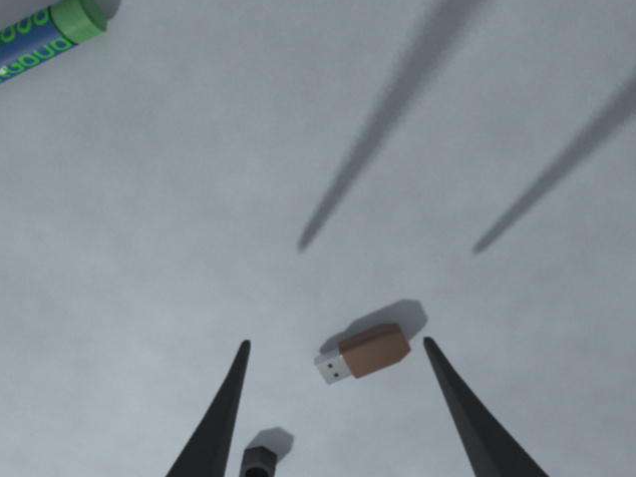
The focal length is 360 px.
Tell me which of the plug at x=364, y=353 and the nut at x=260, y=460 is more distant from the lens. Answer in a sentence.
Seen from the camera, of the plug at x=364, y=353 and the nut at x=260, y=460 the further one is the nut.
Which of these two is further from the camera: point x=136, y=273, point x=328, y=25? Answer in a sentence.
Of point x=136, y=273 and point x=328, y=25, the one farther from the camera is point x=136, y=273.
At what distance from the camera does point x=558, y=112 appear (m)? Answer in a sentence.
The camera is separated from point x=558, y=112 by 0.115 metres.
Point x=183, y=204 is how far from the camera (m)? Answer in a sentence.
From where the picture was taken, point x=183, y=204 is about 0.127 metres away.
